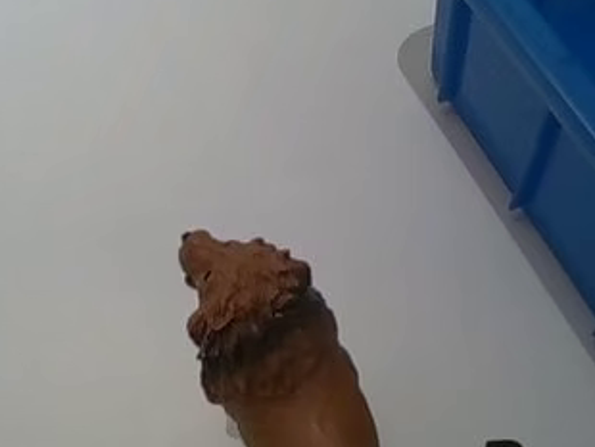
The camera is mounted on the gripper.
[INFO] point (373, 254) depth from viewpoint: 230 millimetres.
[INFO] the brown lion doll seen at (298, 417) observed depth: 150 millimetres.
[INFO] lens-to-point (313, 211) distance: 238 millimetres.
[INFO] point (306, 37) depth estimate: 272 millimetres.
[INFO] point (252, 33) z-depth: 274 millimetres.
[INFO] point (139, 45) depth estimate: 273 millimetres.
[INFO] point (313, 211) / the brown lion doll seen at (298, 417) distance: 97 millimetres.
